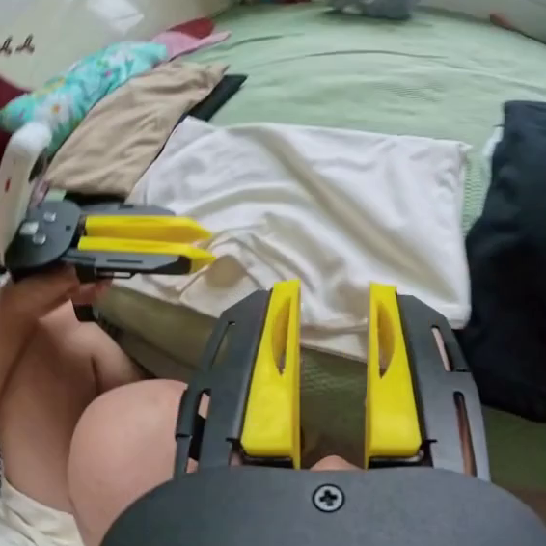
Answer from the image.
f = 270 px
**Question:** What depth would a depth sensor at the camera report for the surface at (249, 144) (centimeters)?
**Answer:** 46.1 centimetres

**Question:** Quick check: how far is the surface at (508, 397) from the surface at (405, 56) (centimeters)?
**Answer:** 81.9 centimetres

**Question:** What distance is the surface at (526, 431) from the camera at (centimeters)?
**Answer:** 16.0 centimetres

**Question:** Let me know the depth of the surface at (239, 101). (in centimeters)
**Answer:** 55.7 centimetres

